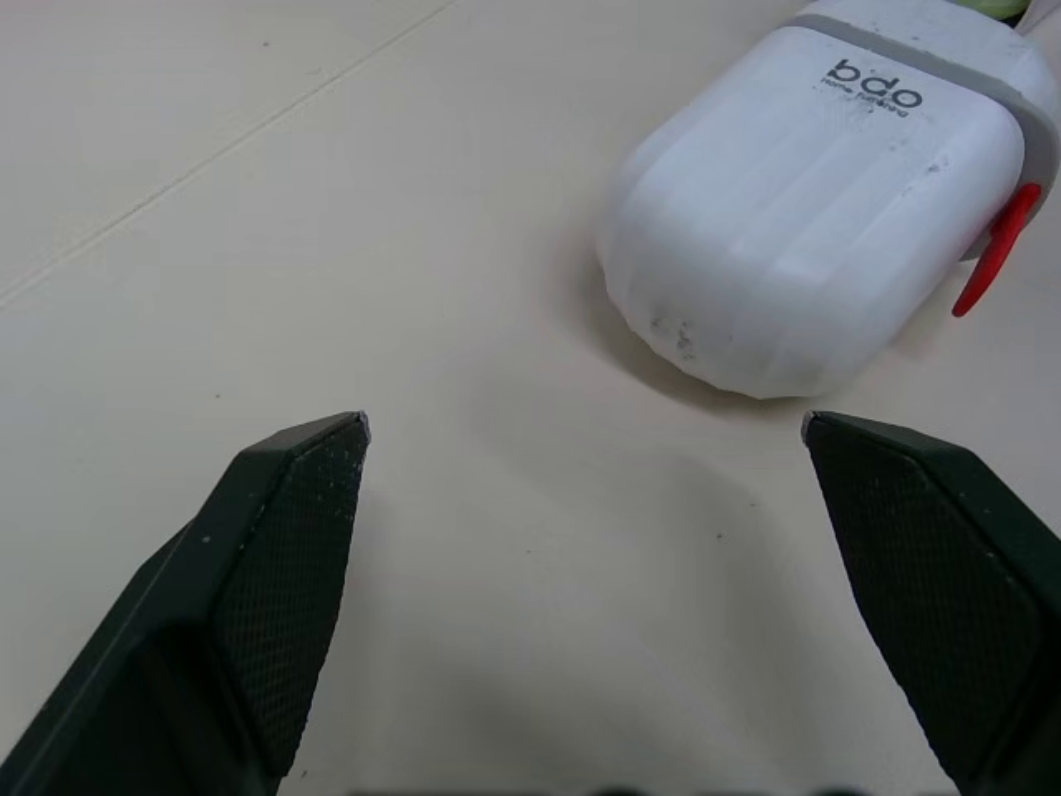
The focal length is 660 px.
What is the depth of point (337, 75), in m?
0.183
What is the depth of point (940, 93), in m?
0.123
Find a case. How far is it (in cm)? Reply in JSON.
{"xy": [828, 184], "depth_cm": 11.2}
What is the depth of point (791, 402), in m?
0.126
